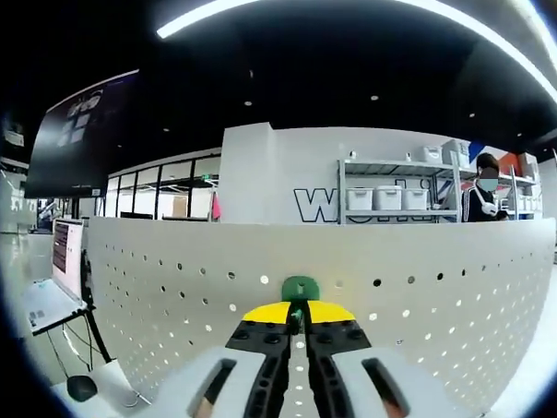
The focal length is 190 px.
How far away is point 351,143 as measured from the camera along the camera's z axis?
8.200 ft

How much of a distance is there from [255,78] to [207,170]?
2028mm

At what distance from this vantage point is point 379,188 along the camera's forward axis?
1.836 metres

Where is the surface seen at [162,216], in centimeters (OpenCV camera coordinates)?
(-257.0, 15.8, 377.9)

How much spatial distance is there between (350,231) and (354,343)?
0.221ft

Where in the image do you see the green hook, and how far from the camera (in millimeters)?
(300, 288), 115 millimeters

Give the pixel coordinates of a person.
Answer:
(485, 197)

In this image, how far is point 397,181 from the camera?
91.74 inches

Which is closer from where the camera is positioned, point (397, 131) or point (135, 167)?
point (397, 131)

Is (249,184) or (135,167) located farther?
(135,167)

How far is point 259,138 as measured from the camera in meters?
2.683

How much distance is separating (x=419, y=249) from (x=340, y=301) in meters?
0.061

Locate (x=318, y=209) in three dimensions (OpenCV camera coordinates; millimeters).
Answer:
(533, 12, 2559)

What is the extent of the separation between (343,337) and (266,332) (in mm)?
33

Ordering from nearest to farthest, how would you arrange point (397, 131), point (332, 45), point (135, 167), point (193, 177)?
point (332, 45) → point (397, 131) → point (193, 177) → point (135, 167)

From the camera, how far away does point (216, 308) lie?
128mm

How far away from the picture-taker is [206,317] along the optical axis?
130mm

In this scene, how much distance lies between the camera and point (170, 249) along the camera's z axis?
0.142 m

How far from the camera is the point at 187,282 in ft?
0.445

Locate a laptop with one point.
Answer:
(52, 278)
